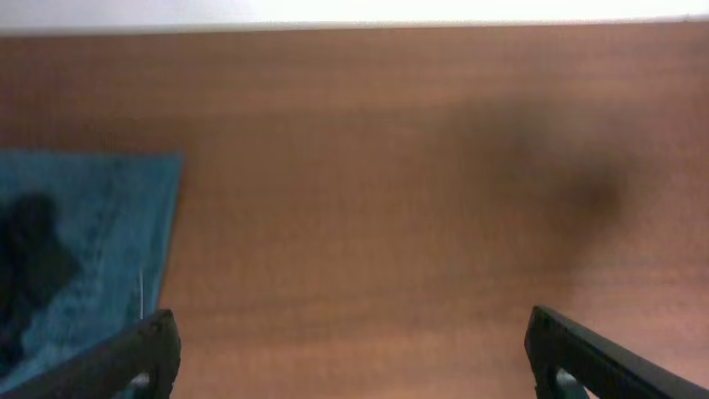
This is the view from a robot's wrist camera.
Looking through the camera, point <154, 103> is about 448 mm away.
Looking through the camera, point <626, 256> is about 403 mm away.
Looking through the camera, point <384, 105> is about 468 mm away.
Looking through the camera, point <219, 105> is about 453 mm away.
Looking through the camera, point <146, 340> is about 81 mm away.
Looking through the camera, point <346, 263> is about 382 mm away.
